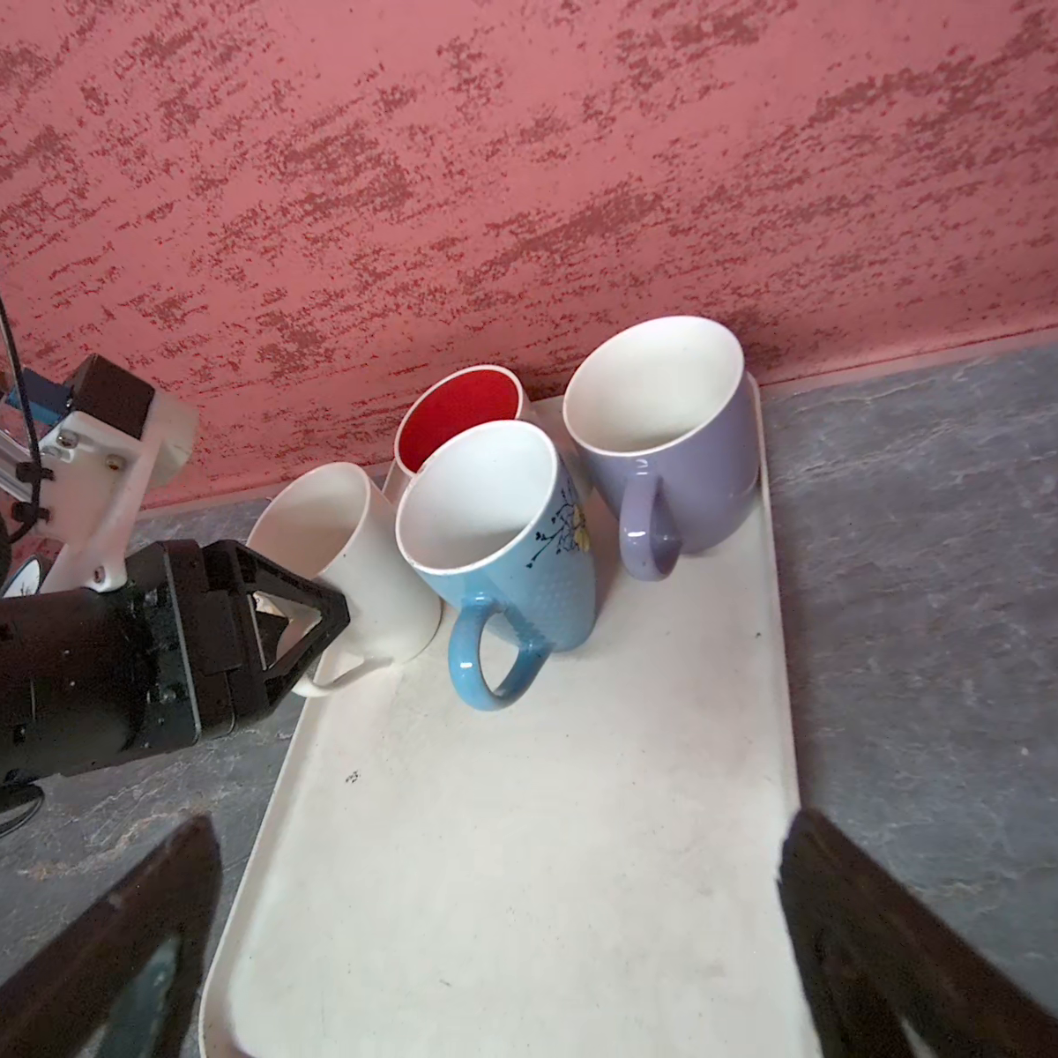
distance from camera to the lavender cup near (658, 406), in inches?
12.8 inches, roughly.
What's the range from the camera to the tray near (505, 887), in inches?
About 10.5 inches from the camera.
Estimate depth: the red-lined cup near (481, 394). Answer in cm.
Close to 37.4 centimeters.
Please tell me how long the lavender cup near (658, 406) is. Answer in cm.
Probably 11.4 centimeters.
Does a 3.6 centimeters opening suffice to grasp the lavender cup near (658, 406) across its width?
No.
